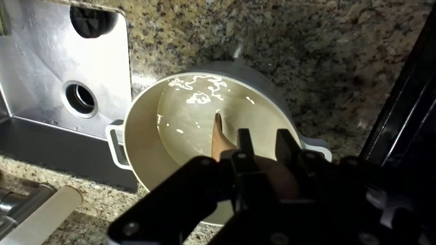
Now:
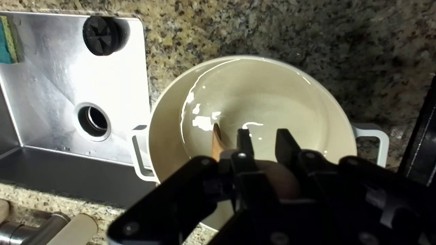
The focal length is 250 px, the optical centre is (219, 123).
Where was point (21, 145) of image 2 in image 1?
[10, 116]
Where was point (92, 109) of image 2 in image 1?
[79, 87]
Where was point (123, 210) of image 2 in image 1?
[106, 187]
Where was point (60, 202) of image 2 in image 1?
[47, 175]
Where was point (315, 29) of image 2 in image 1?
[287, 44]
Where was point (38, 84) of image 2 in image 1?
[26, 58]
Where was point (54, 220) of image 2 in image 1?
[41, 190]
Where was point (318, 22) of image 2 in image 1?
[290, 37]
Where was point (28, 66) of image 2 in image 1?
[15, 40]
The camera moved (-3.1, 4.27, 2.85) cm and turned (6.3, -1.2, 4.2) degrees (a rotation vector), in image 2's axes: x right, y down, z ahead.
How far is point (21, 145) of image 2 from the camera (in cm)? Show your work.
In image 1: (10, 116)
Lens distortion: small
Without the rotation = (10, 116) rotated by (-6.3, 1.2, -4.2) degrees = (19, 158)
Disparity in y = 158 - 145 = 13 px
Pixels from centre = 158 - 123 = 35 px
Depth = (focal length * move down - pixels from centre * move ahead) / disparity = (250 * 4.27 - 35 * 2.85) / 13 = (1067.5 - 99.75) / 13 = 967.75 / 13 = 74.4 cm
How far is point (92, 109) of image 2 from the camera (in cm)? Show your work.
In image 1: (79, 87)
Lens distortion: small
Without the rotation = (79, 87) rotated by (-6.3, 1.2, -4.2) degrees = (86, 125)
Disparity in y = 125 - 109 = 16 px
Pixels from centre = 125 - 123 = 2 px
Depth = (focal length * move down - pixels from centre * move ahead) / disparity = (250 * 4.27 - 2 * 2.85) / 16 = (1067.5 - 5.7) / 16 = 1061.8 / 16 = 66.4 cm
